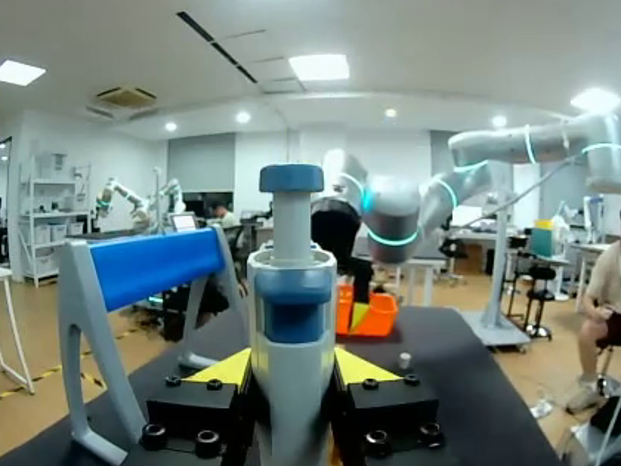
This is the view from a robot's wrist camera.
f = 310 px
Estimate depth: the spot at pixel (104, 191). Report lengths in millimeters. The depth is 2443 mm.
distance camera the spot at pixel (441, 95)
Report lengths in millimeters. 3685 mm from the camera.
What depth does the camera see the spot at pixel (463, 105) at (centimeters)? I'd estimate 381 cm.
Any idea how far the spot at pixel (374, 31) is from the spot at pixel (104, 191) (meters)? Roughly 2.88 m in a straight line.
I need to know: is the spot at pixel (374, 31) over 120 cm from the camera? Yes
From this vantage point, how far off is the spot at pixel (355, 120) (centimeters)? Looks like 506 cm.
